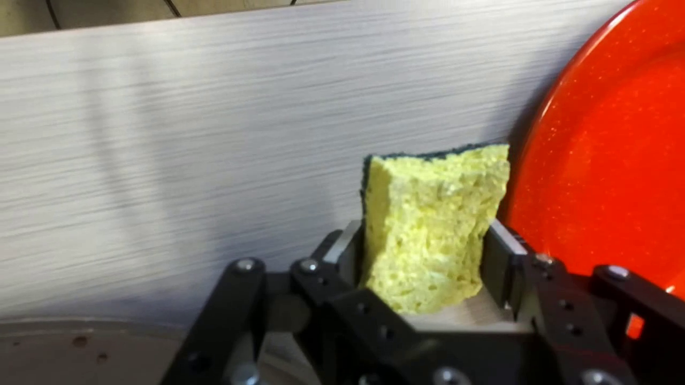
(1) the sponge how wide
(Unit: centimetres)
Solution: 4.6
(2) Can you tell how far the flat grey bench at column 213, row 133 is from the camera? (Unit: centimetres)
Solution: 18.0
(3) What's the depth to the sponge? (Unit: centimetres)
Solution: 14.1
